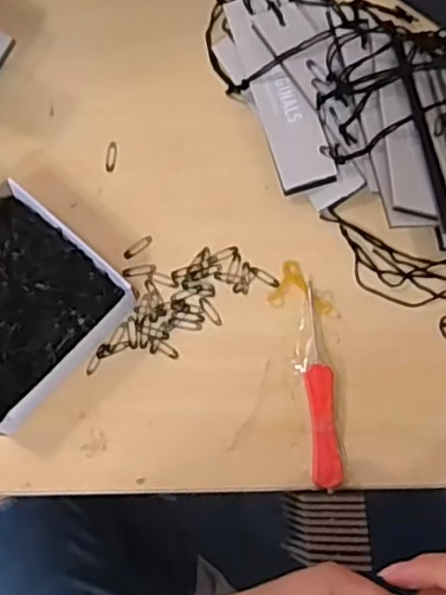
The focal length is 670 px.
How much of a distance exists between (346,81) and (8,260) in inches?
8.52

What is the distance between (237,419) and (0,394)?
0.415ft

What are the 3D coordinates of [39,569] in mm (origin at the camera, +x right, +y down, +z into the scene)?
(-147, 219, 526)

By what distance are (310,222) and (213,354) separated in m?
0.096

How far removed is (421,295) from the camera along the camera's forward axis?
0.381 metres

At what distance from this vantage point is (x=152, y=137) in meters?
0.413

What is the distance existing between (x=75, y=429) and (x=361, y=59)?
26.5 centimetres

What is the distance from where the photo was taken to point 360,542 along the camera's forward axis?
332mm

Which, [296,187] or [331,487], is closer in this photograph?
[331,487]

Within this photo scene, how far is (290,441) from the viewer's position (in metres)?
0.359

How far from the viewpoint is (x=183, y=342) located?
0.375 metres

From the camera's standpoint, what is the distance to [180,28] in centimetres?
43.4

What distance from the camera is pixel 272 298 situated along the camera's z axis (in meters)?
0.382

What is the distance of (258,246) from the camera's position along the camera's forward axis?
0.392 metres

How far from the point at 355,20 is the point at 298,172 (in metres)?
0.102

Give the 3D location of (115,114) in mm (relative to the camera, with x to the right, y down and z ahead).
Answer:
(-66, -111, 418)

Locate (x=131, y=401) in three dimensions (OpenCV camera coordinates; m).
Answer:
(-0.050, 0.058, 0.367)

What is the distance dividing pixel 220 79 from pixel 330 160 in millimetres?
89

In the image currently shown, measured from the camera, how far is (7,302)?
1.209ft
